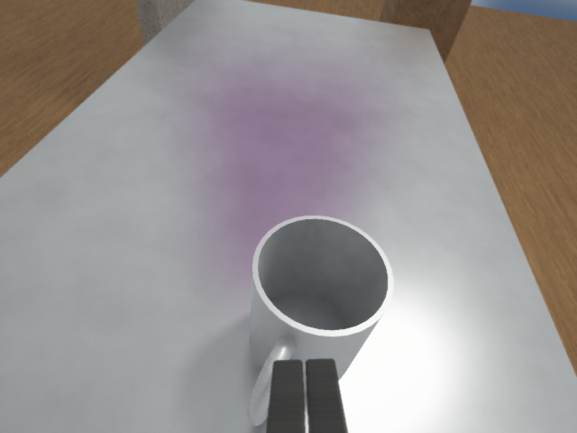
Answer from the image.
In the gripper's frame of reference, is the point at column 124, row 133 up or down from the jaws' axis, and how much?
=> 0.096 metres up.
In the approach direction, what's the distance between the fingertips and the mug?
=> 0.167 metres forward.
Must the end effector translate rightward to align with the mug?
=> yes
